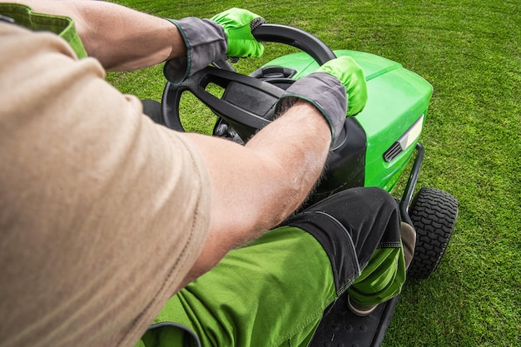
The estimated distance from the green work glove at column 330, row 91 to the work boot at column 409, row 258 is 0.63 metres.
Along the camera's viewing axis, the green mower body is 1.59 metres out.
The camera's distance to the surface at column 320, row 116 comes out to 1.23 metres.
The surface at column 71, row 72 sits 0.88 metres from the camera.
